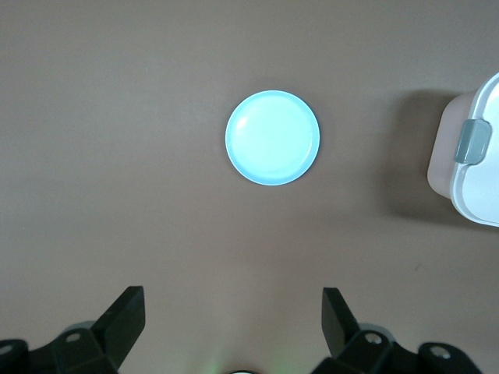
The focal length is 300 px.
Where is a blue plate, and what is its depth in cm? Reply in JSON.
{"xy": [272, 138], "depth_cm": 60.7}
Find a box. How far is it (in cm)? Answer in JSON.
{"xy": [471, 156], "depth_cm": 44.2}
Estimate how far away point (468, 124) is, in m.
0.441
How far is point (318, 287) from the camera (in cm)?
66.4
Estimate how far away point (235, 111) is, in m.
0.594
